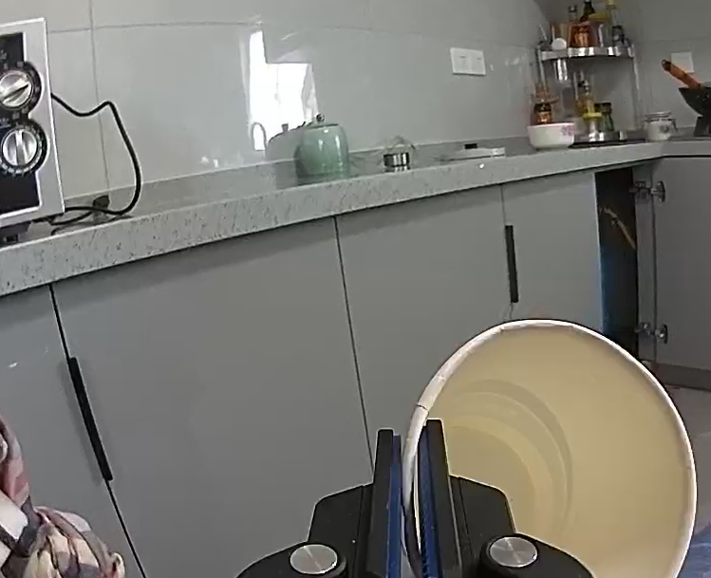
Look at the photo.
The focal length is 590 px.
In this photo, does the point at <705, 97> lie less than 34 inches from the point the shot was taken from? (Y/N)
N
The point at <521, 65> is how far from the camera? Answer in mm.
2012 millimetres
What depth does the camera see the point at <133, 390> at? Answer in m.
0.632 metres
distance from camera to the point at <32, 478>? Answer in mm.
553 millimetres
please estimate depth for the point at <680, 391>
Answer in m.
1.642 metres
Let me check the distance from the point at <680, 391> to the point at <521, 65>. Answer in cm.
129.1 centimetres
